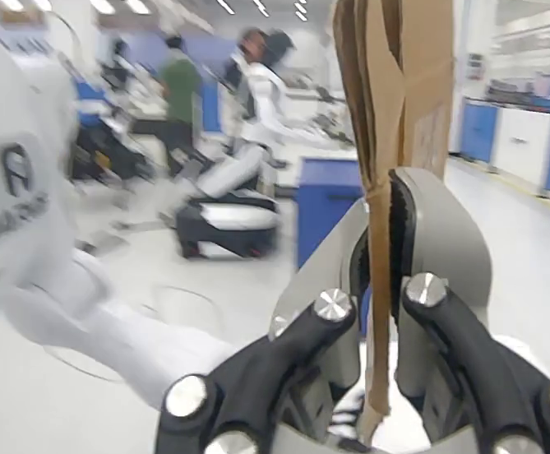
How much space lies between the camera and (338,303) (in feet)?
0.280

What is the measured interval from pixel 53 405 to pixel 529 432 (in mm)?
1818

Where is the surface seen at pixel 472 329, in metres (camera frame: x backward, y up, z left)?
(-0.072, -0.020, -0.038)

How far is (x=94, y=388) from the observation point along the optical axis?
165.7 centimetres

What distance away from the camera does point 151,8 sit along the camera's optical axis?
6.316 m

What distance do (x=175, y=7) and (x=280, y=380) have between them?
7.449m

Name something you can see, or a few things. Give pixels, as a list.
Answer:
- carton (390, 61)

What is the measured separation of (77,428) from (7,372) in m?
0.454

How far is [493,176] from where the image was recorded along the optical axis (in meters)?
5.240

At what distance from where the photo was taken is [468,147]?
5.565 meters

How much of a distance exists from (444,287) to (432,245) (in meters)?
0.014

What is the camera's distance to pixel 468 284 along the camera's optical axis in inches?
3.44

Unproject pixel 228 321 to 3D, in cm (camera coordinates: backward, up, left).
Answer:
(-216.5, -46.7, 21.4)

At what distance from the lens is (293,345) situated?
80 millimetres

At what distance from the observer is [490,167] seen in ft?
17.127
